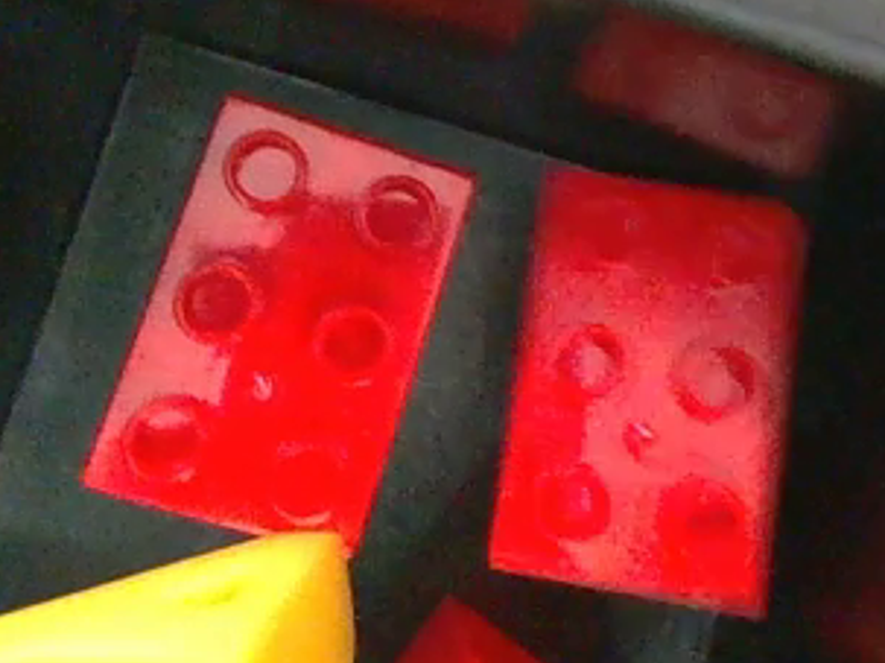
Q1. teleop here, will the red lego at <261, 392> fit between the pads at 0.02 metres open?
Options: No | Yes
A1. No

